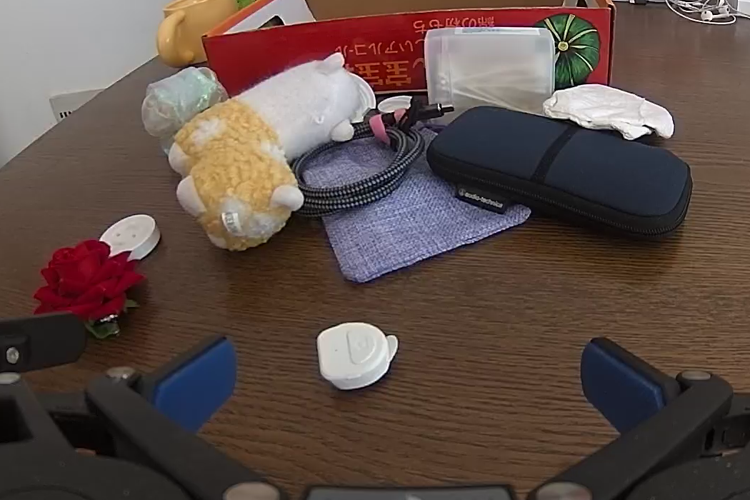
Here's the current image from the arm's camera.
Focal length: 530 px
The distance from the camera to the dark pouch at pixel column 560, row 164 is 25.8 cm.
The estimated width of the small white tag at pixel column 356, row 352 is 3.0 cm.
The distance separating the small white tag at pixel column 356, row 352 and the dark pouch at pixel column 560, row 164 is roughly 13.7 cm.
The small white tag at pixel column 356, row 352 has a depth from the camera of 19.9 cm.
